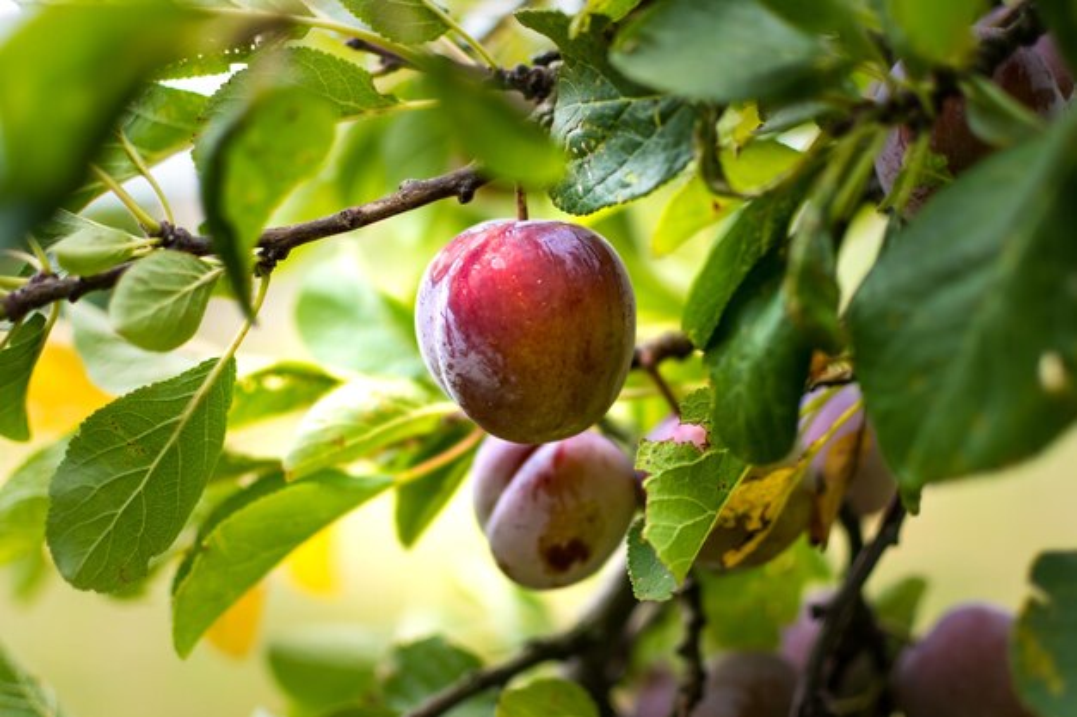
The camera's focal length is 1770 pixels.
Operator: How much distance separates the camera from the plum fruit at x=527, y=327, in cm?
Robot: 34.1 centimeters.
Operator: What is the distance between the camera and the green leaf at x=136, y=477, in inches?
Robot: 14.1 inches.
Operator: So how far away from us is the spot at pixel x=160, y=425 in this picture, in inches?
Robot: 14.1 inches.
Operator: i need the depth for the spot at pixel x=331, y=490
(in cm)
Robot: 42.4 centimeters.
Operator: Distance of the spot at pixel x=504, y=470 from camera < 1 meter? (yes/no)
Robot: Yes.
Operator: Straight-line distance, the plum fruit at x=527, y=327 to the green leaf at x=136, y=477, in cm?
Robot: 8.6 centimeters.
